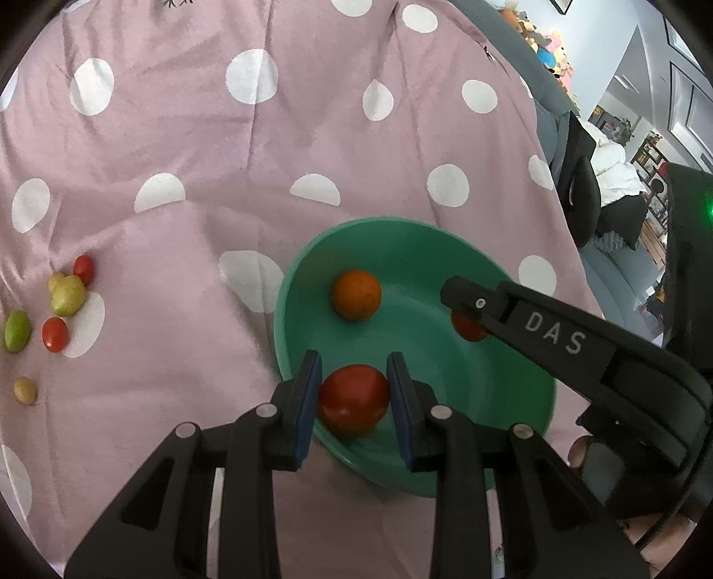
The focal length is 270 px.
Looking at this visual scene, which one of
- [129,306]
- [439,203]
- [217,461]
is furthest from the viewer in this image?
[439,203]

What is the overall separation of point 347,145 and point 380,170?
61 mm

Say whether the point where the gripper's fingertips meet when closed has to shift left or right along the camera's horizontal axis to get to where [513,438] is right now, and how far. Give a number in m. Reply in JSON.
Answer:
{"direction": "right", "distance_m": 0.045}

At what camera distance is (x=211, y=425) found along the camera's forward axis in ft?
0.492

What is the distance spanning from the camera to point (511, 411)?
17.7cm

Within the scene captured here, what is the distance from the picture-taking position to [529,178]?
1.160 feet

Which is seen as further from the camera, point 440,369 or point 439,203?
point 439,203

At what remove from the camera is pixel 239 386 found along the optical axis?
162 mm

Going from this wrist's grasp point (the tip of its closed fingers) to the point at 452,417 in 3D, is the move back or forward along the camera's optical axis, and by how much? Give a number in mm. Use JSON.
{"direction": "back", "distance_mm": 58}

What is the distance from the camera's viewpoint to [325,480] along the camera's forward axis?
12.4 centimetres

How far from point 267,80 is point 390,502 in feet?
1.322

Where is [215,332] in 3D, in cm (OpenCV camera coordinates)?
(-10.3, 3.0, 17.9)

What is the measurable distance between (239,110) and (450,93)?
1.048 ft

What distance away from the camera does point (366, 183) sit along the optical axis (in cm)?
36.7

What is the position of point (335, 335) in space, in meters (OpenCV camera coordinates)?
(-0.018, 0.036, 0.222)

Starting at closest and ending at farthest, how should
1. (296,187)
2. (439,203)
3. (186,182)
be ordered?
1. (186,182)
2. (296,187)
3. (439,203)

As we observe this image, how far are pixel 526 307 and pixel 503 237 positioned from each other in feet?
1.139

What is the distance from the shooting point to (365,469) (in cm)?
10.2

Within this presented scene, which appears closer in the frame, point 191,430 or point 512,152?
point 191,430

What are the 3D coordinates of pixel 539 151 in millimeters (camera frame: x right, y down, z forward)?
(324, -249, 359)

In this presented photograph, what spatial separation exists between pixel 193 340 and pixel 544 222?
0.474 m

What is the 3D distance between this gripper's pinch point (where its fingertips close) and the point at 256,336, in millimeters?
79

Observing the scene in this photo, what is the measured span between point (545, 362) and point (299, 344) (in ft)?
0.528

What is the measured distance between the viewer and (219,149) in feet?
0.878

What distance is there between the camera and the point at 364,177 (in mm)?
366

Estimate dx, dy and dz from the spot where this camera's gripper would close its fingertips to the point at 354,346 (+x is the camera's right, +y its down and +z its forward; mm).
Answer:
(-2, 11, 94)
